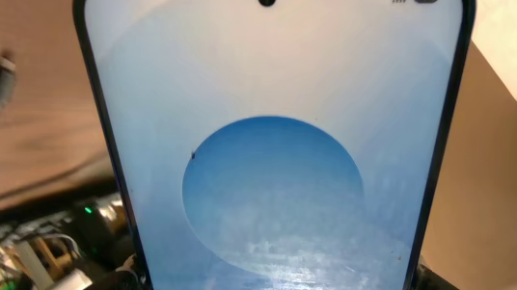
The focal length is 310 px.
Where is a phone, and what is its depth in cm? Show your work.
Pixel: (276, 95)
Edges: (114, 167), (439, 167)
Span in the image = 439 - 114 = 325 px
True span ≈ 8.0 cm
Distance from the camera = focal length · true span / span in the image = 310 · 8.0 / 325 = 7.6 cm
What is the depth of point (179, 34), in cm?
6.5
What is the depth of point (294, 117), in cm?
7.2
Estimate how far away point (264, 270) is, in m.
0.089
